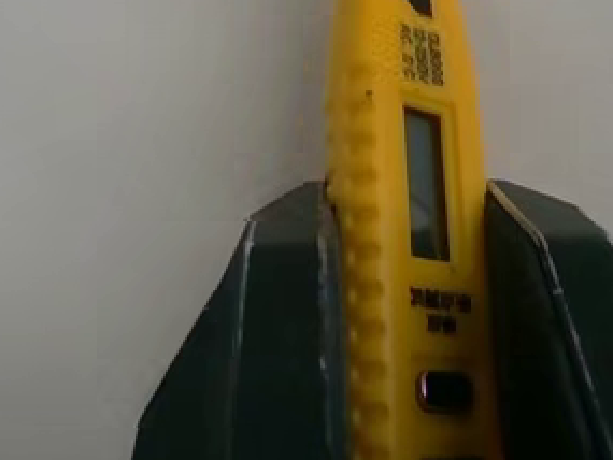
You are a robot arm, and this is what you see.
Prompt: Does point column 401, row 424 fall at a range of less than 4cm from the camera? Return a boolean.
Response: False

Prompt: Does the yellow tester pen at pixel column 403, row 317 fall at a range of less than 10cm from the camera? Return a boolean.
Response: True

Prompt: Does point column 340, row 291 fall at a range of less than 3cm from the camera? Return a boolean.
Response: False

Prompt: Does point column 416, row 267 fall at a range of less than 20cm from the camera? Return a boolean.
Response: True

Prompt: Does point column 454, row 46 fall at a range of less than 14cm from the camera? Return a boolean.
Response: True

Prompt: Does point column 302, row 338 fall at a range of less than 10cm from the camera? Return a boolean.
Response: True

